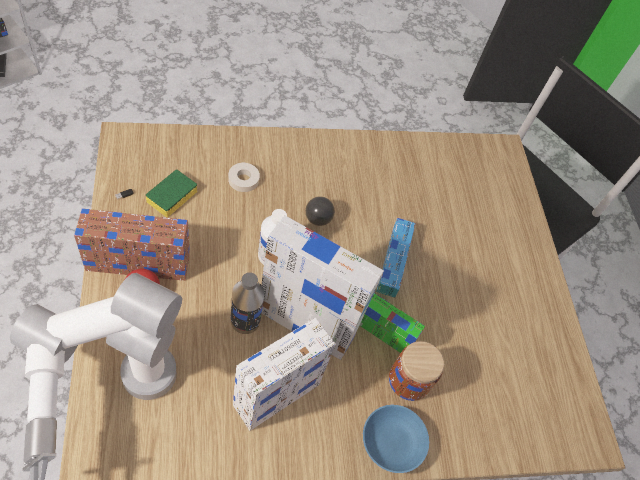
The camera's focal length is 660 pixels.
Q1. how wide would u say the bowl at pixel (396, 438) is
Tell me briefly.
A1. I'd estimate 0.12 m.

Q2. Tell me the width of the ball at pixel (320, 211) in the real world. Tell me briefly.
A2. About 0.06 m.

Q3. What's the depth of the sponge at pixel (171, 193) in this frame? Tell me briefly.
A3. I'd say 1.45 m.

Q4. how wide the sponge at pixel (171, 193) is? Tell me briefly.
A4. Just about 0.07 m.

